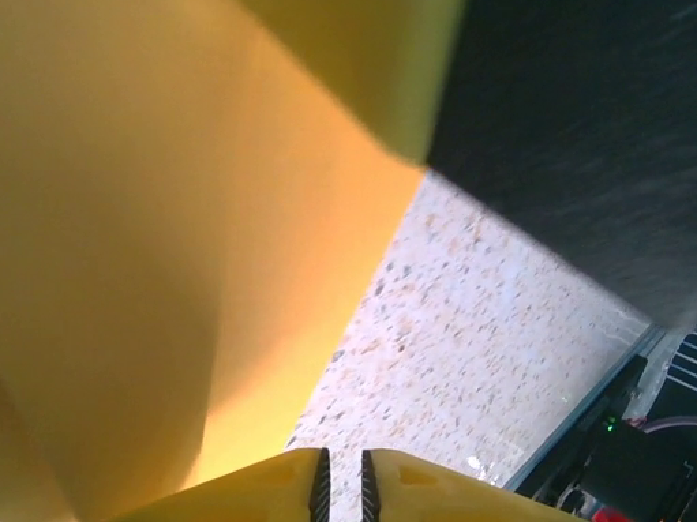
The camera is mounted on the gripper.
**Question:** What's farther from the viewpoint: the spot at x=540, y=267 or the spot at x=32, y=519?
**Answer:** The spot at x=540, y=267.

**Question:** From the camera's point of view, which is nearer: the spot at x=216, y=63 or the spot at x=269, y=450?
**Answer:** The spot at x=216, y=63.

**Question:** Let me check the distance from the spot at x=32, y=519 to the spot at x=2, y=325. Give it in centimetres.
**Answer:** About 3.7 centimeters.

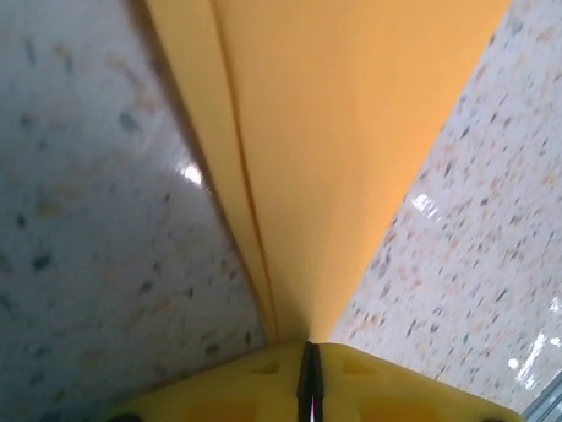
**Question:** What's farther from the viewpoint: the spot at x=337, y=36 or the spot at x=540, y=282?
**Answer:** The spot at x=540, y=282.

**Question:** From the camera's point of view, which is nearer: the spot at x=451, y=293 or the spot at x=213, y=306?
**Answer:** The spot at x=213, y=306.

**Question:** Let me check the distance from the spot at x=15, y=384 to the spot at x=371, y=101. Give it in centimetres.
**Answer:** About 6.4 centimeters.

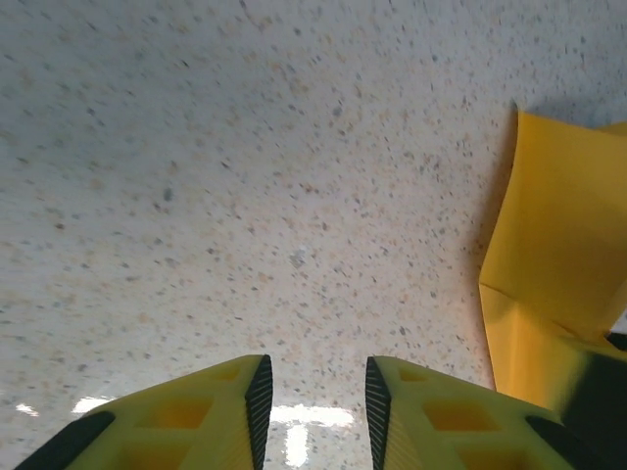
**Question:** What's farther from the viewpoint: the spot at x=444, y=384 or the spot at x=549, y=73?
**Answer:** The spot at x=549, y=73.

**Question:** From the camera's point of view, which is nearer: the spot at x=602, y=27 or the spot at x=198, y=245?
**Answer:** The spot at x=198, y=245.

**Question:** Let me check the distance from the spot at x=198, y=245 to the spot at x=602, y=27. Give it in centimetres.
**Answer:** About 27.4 centimeters.

